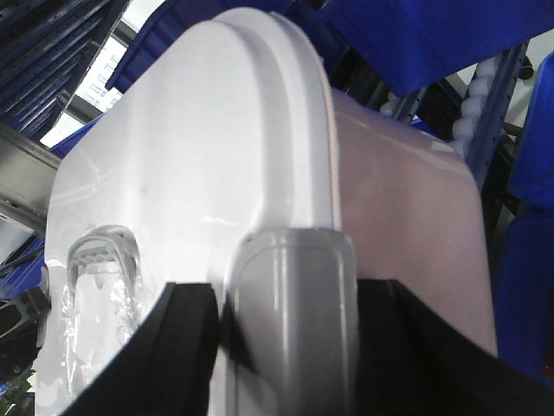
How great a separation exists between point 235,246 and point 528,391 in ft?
0.240

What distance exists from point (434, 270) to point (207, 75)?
0.375 ft

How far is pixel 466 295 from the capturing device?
7.15 inches

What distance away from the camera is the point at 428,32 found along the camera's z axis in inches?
21.73

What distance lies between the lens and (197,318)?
0.304 ft

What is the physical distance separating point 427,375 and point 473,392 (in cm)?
1.4

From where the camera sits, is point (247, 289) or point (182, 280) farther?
point (182, 280)

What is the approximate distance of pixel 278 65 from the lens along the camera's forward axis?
12.6 centimetres

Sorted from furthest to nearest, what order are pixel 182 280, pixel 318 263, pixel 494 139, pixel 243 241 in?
1. pixel 494 139
2. pixel 182 280
3. pixel 243 241
4. pixel 318 263

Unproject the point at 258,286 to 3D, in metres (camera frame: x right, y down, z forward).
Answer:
(-0.004, 0.022, 0.100)

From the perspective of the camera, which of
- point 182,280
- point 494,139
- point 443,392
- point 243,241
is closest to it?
point 443,392

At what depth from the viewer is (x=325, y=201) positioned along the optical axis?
0.112 meters

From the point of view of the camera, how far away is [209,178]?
0.445 feet

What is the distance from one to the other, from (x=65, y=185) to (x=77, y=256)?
7.9 cm

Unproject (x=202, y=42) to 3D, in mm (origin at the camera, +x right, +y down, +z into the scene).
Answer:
(-25, -53, 150)

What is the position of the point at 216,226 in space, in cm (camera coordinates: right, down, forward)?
(-1.7, 1.0, 12.7)

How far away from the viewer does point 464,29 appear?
1.727 feet

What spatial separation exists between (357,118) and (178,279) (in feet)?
0.270

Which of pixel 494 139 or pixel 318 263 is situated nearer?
pixel 318 263

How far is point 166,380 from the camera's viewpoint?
0.074 metres

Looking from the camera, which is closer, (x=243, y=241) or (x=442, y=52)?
(x=243, y=241)

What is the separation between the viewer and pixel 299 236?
3.84 inches

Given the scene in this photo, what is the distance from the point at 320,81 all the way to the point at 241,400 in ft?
0.283
